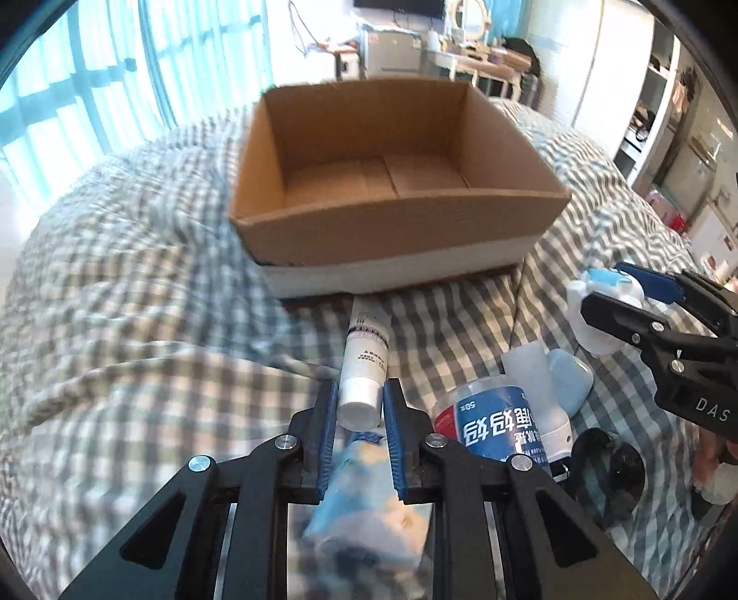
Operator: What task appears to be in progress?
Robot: Picking up items, probably to pack them into a box.
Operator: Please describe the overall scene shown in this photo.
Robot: The photo shows a room in which an empty, open cardboard box sits on a checked cloth. Several small items, including a white tube and a container with a blue label, lie in front of the box near black gripper arms. Light blue curtains and some furniture are visible in the background.
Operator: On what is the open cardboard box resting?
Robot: The open cardboard box is resting on a checked cloth.
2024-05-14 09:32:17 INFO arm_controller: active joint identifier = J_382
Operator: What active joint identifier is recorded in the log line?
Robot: J_382
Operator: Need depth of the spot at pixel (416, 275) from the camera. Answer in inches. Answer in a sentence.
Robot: Relative to the camera, the spot at pixel (416, 275) sits at a depth of 7.0 inches.
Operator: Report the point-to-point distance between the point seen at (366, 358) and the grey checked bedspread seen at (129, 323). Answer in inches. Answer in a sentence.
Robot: The actual distance between the point seen at (366, 358) and the grey checked bedspread seen at (129, 323) is close to 6.3 inches.
